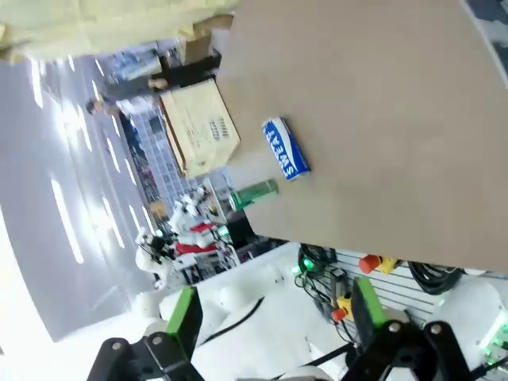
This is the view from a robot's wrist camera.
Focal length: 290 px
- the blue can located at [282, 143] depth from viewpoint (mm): 551
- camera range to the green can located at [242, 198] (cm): 72.6
